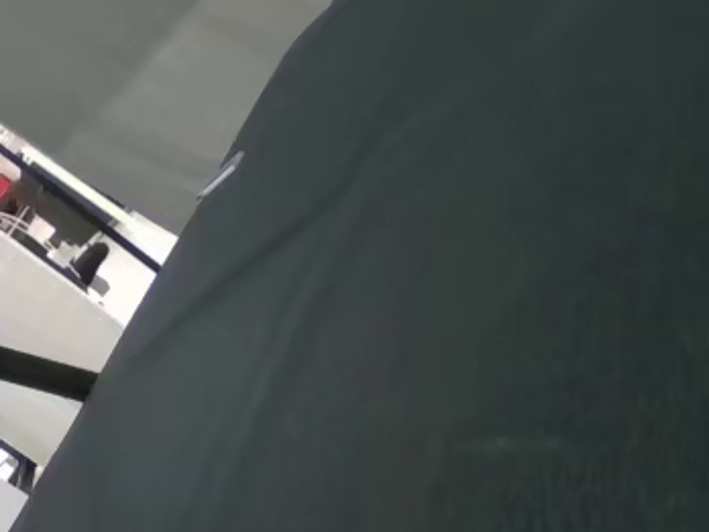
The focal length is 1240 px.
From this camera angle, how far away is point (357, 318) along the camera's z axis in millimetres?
417

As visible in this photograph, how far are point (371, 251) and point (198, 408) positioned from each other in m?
0.102

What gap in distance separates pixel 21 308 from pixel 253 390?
208.9 cm

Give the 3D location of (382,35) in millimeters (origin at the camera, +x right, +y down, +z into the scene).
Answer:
(14, -123, 671)

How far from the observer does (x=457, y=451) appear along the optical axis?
0.301 m

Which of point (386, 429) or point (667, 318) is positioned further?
point (386, 429)

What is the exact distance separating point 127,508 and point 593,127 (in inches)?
9.36

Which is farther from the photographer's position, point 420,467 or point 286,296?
point 286,296

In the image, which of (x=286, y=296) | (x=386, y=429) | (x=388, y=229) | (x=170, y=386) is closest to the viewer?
(x=386, y=429)

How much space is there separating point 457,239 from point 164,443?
0.568ft

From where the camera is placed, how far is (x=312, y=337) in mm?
440

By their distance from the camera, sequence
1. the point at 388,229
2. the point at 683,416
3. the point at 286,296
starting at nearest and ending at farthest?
the point at 683,416
the point at 388,229
the point at 286,296

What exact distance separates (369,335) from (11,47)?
1.062 metres

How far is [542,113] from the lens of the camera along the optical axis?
0.404 m

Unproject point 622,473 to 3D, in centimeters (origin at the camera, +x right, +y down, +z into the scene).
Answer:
(5.1, 4.0, 24.3)

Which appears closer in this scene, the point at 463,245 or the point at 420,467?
the point at 420,467

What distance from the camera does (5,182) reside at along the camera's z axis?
205.10 inches

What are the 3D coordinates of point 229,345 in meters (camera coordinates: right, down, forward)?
(-0.052, 0.033, 0.517)

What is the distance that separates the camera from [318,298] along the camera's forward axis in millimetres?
463

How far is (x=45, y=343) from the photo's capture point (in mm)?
2465

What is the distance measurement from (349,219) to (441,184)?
6.8 cm

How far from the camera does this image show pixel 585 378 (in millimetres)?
277

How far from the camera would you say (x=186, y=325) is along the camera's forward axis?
598 millimetres
